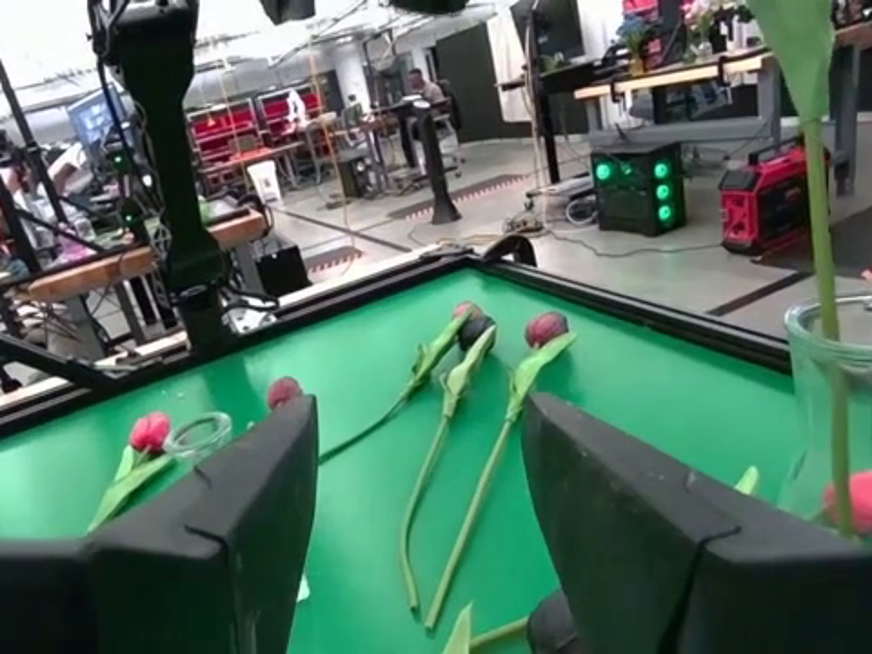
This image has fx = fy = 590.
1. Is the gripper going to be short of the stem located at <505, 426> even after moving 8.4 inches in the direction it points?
yes
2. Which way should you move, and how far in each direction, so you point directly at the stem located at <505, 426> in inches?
3.8 inches right, then 6.7 inches down
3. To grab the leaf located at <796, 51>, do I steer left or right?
right
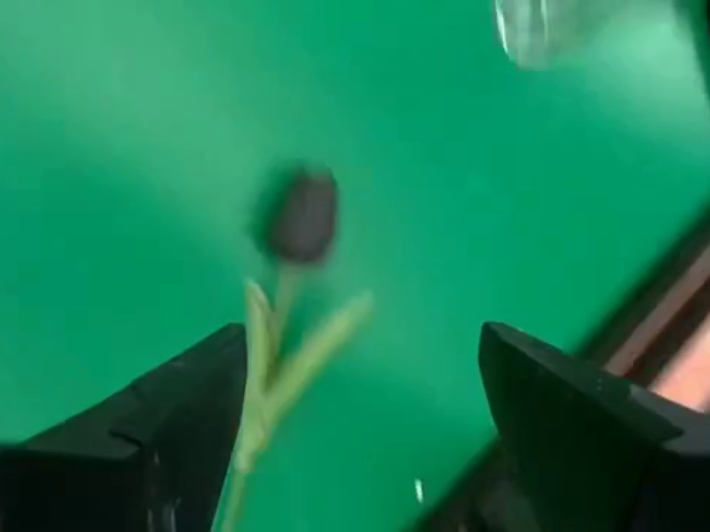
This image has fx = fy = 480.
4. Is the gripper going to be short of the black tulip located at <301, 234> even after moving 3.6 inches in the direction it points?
yes
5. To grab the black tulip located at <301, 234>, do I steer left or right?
left
